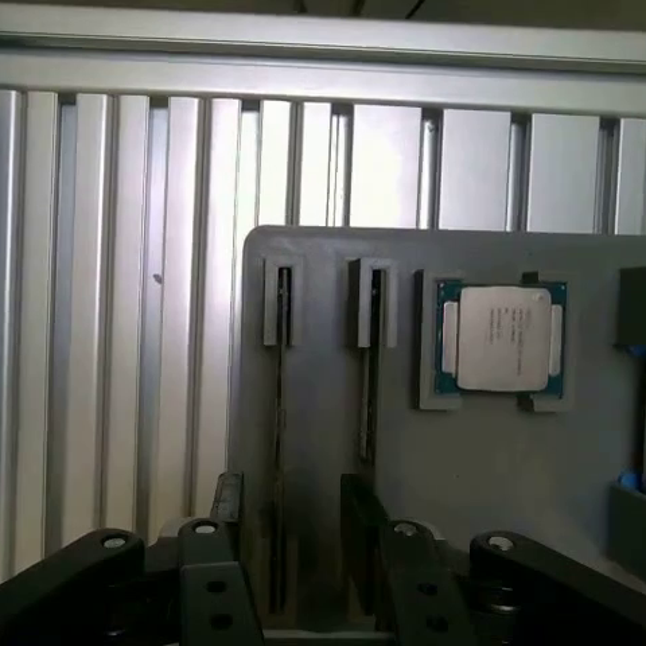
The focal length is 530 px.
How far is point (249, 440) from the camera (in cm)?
22.7
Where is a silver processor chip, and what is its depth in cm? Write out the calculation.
Position in the image: (504, 323)
Endpoints: (504, 287), (504, 390)
Size in pixels = 390 - 287 = 103 px
True size: about 4.2 cm
Depth = focal length * true size / size in pixels = 530 * 4.2 / 103 = 21.6 cm
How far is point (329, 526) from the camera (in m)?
0.23
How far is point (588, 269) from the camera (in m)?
0.23
